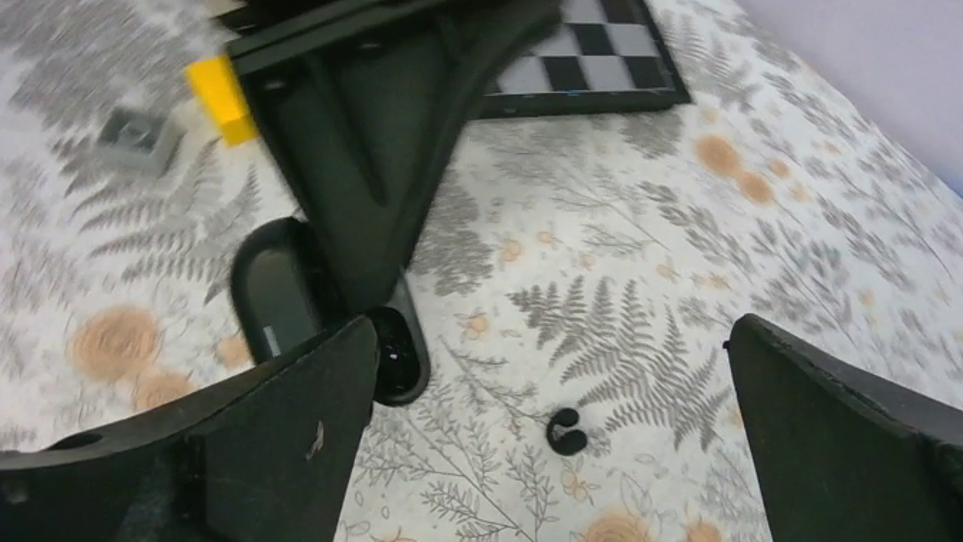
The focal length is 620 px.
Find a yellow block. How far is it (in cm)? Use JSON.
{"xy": [209, 75], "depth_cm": 38.2}
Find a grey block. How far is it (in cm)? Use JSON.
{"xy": [138, 139], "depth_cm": 35.4}
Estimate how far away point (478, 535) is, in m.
0.327
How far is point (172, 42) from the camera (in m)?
0.416
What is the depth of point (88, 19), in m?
0.406
